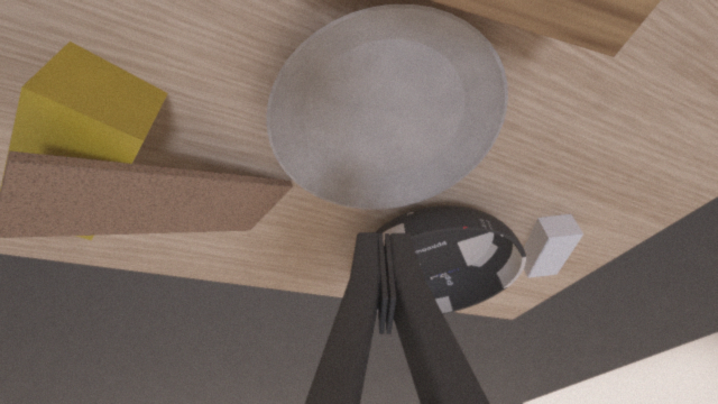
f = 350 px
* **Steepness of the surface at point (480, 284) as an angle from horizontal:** 73°
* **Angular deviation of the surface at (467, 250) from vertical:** 90°
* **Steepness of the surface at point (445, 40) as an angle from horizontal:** 31°
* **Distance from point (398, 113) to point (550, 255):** 19.5 centimetres
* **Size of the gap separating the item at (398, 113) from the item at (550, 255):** 10.8 centimetres
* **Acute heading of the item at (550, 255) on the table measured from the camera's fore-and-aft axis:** 0°
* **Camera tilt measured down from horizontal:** 42°
